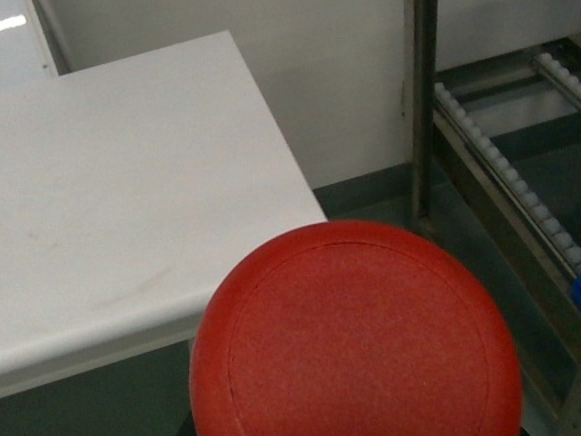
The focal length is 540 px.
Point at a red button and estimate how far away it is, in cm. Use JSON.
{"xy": [357, 380], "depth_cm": 6.2}
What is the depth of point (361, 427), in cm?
6.1
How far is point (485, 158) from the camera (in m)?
1.133
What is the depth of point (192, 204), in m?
0.487
